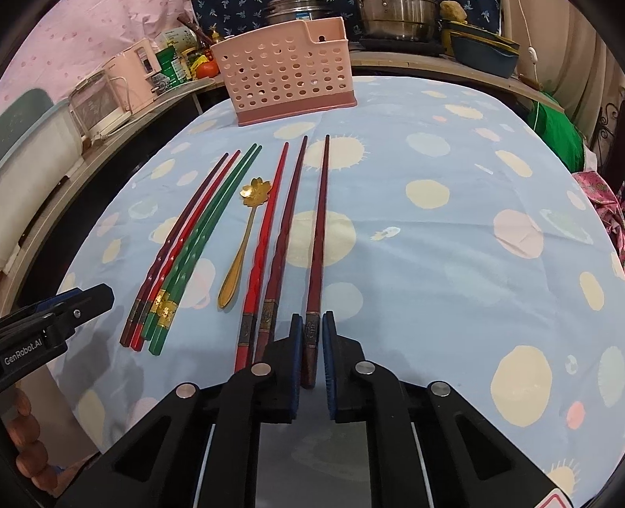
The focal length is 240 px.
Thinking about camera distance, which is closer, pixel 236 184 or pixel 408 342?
pixel 408 342

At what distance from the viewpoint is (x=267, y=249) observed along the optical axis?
0.165m

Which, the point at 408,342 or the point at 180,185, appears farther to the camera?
the point at 180,185

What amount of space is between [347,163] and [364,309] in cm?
13.9

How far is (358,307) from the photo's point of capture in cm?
12.9

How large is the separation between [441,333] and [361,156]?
0.559 ft

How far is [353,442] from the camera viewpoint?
0.086 meters

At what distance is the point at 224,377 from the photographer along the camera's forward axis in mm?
116

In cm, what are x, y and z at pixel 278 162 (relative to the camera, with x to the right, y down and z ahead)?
(-3.4, -9.2, 23.3)

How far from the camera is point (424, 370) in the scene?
0.101 m

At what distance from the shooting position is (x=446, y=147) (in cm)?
20.6

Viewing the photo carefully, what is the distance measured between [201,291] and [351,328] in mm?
102

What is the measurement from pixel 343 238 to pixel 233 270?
7.6cm

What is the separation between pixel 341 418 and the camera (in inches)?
2.38

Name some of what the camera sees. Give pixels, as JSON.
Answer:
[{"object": "green bag", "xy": [553, 122]}]

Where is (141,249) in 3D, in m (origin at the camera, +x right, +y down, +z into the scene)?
(-0.168, -0.006, 0.198)

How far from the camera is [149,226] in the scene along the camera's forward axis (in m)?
0.218

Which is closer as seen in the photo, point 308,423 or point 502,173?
point 308,423
